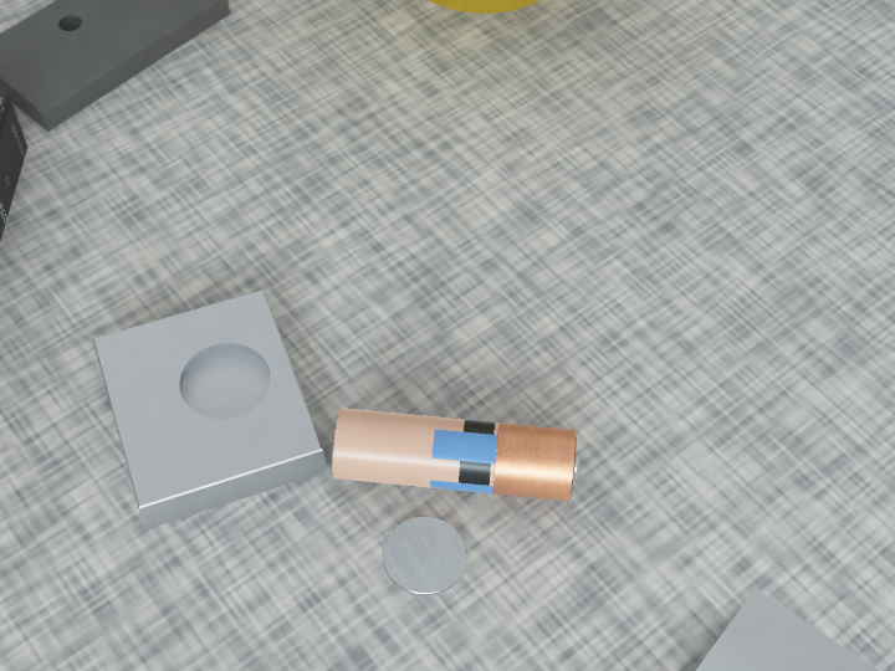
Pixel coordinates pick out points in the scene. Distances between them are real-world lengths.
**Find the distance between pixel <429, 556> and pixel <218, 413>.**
around 7.8 cm

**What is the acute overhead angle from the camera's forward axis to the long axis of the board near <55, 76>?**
around 43°

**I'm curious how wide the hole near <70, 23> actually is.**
around 0.9 cm

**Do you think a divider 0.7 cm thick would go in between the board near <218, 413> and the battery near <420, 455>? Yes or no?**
no

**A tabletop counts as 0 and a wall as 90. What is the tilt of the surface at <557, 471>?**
around 42°

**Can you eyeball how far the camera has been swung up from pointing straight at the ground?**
around 35°

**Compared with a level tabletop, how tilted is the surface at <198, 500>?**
around 90°

